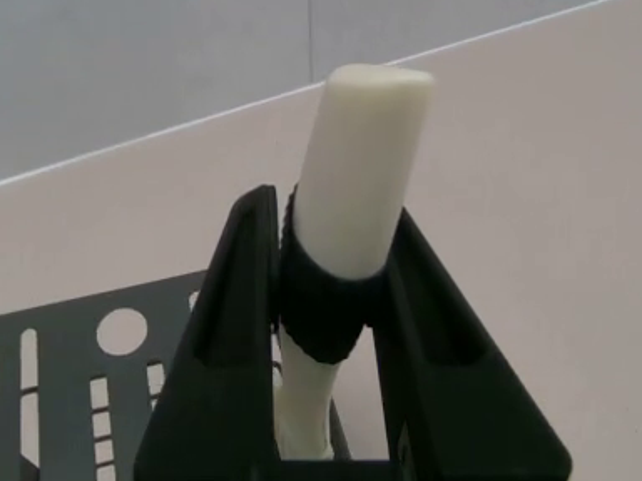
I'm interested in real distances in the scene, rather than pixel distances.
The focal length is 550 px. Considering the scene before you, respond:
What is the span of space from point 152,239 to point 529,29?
51.0cm

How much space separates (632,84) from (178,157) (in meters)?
0.506

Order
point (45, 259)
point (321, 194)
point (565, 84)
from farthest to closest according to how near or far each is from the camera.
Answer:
point (565, 84) > point (45, 259) > point (321, 194)

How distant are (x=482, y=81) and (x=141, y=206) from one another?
1.293 feet

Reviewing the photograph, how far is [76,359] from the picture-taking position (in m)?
0.175

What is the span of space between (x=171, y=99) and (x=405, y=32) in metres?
0.272

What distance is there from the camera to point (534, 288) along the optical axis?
0.478 metres

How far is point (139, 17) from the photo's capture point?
503 millimetres

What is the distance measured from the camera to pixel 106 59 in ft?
1.725

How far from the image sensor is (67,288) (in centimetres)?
46.8

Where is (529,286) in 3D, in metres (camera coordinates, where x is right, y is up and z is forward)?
(0.176, -0.039, 0.479)

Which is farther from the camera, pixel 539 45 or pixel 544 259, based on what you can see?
pixel 539 45

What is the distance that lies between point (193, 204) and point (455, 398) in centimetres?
49.7

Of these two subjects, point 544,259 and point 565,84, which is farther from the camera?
point 565,84

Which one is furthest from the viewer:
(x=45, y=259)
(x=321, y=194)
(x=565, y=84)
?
(x=565, y=84)

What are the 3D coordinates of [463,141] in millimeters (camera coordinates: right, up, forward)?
(145, 102, 573)

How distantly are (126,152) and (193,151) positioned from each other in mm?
75

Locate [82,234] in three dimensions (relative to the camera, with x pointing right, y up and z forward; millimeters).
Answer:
(-233, 6, 516)

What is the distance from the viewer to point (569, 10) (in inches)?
27.66

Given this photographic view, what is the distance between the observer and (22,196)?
54.5 cm

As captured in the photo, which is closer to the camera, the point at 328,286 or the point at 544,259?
the point at 328,286

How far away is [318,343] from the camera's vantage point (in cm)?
10.2

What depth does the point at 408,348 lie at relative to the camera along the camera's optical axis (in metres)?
0.081
